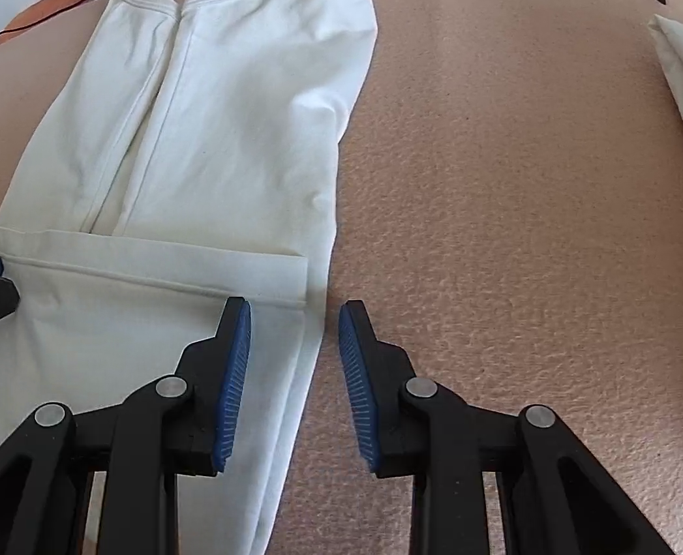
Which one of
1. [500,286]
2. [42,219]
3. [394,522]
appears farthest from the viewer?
[42,219]

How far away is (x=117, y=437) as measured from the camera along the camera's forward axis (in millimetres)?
62

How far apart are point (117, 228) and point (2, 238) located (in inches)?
3.34

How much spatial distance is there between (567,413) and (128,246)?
0.170 metres

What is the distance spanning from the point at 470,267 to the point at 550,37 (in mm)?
139

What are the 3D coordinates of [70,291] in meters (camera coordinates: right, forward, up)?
(-0.112, 0.142, -0.010)

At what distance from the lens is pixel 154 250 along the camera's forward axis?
0.138 m

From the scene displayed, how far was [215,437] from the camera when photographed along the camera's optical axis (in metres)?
0.071

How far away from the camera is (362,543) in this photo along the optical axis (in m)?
0.107

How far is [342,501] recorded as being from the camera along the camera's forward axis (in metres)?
0.112

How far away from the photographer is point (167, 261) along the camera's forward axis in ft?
0.445

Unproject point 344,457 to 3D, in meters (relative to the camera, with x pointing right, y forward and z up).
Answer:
(0.002, 0.117, -0.056)

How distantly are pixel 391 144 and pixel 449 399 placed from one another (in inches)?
4.20

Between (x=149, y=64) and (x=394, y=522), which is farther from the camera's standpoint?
(x=149, y=64)

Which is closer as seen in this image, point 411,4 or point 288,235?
point 288,235

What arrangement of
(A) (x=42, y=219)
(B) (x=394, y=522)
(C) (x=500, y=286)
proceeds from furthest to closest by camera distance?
(A) (x=42, y=219) > (C) (x=500, y=286) > (B) (x=394, y=522)

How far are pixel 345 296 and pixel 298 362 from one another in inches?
1.06

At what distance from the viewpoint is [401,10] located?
181 millimetres

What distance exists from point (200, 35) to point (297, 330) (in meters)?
0.163

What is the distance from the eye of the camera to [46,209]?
0.544ft

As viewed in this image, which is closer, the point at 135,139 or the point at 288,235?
the point at 288,235

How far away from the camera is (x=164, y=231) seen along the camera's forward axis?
14.9 centimetres

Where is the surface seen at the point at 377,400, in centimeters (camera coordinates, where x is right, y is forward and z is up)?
(0.8, 8.2, -2.6)
